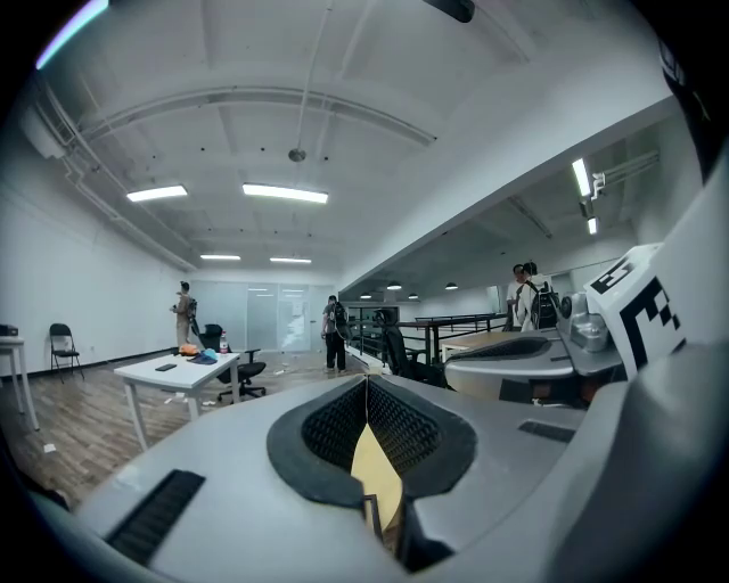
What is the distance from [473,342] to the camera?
6.184 feet

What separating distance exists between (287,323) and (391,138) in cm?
566.7

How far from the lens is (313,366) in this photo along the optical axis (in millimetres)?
3764

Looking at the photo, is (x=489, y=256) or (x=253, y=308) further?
(x=489, y=256)

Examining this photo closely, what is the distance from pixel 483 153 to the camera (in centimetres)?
126.6

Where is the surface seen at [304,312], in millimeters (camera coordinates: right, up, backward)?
(-2093, -758, -5735)

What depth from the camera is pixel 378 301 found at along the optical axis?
726.8cm

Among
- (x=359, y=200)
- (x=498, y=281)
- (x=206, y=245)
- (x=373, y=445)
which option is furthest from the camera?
(x=498, y=281)

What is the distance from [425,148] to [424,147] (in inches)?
2.42

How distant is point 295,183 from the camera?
295.3 centimetres

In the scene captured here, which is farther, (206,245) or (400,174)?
(206,245)

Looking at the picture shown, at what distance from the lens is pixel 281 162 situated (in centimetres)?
237.7

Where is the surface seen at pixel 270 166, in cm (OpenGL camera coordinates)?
(-167.4, 219.7, -242.7)

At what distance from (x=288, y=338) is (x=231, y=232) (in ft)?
12.743

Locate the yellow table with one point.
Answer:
[375, 467]

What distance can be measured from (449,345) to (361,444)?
190.4 cm

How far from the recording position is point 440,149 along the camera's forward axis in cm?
179.3

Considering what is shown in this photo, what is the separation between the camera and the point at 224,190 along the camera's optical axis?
2.715m
